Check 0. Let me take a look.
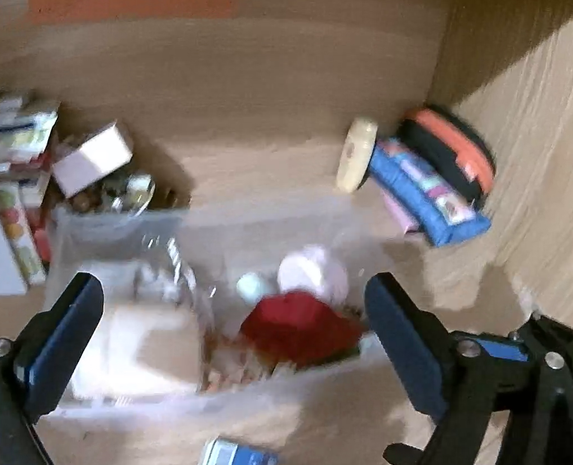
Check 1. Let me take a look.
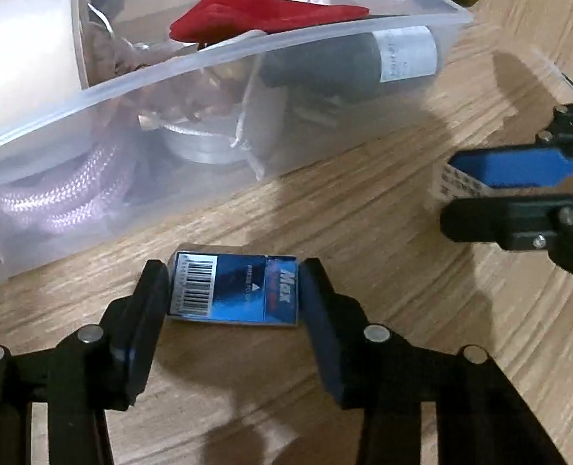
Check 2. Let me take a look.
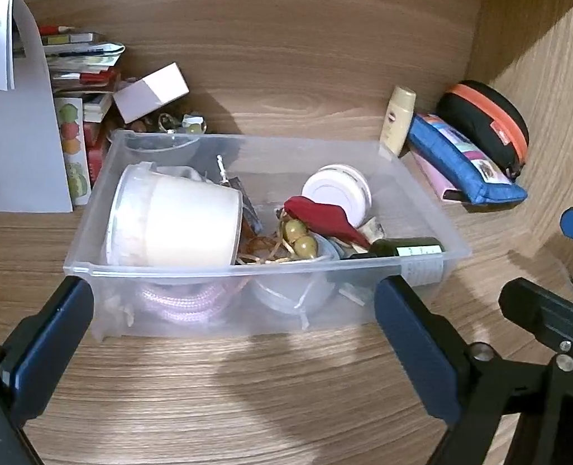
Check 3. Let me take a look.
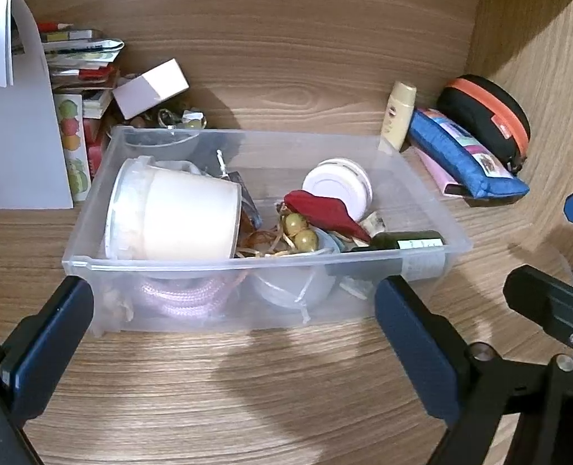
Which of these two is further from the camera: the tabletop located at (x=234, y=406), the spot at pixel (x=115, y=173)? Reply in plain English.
Probably the spot at pixel (x=115, y=173).
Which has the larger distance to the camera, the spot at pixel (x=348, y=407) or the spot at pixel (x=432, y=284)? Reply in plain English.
The spot at pixel (x=432, y=284), by depth.
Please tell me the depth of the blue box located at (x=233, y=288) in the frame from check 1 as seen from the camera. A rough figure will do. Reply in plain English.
The depth is 122 mm.
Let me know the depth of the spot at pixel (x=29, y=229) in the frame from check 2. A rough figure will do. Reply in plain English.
Roughly 254 mm.
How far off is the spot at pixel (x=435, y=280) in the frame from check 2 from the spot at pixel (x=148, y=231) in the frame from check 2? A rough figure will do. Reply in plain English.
Somewhere around 196 mm.
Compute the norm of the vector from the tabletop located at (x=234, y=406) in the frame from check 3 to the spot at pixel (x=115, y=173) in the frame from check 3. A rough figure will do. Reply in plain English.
I get 182 mm.
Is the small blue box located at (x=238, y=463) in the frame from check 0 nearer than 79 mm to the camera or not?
no
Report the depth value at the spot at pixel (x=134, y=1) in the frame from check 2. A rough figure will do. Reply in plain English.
Roughly 278 mm from the viewpoint.
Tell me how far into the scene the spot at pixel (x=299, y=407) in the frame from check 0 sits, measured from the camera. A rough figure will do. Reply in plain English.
Maybe 243 mm.
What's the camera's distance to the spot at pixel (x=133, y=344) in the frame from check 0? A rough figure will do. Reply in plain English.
It's 152 mm away.
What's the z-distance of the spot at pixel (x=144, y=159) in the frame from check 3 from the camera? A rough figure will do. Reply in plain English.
It's about 171 mm away.
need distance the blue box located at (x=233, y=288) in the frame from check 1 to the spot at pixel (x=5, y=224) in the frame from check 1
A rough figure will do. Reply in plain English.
My estimate is 86 mm.
